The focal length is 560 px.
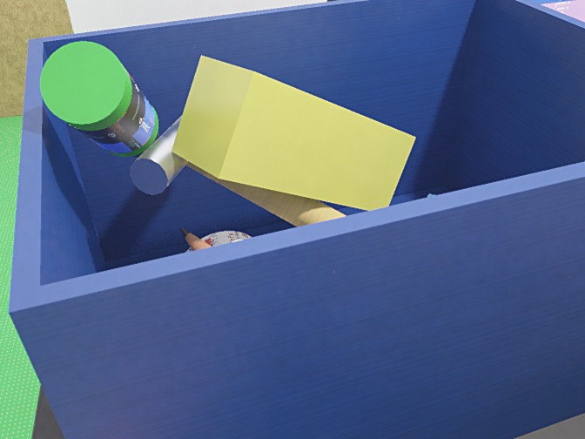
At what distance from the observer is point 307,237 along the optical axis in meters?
0.223

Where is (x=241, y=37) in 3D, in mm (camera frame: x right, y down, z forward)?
(-42, -151, 463)

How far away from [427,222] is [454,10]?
1.157ft

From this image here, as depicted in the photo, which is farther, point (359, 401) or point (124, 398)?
point (359, 401)

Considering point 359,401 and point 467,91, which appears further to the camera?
point 467,91

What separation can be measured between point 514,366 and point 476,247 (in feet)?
0.380

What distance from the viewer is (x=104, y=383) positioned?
0.227 metres

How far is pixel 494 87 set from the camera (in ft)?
1.724

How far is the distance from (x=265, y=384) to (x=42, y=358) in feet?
0.334

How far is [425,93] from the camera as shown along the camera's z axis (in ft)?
1.838

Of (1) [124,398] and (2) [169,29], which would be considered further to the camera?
(2) [169,29]

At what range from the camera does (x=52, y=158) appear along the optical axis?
1.045ft

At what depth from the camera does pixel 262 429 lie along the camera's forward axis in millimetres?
284

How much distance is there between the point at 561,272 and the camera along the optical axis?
11.58 inches

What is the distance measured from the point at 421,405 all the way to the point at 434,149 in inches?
13.60

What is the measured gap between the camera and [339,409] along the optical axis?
0.297 meters

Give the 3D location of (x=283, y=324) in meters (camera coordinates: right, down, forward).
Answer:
(-0.004, 0.046, 0.244)
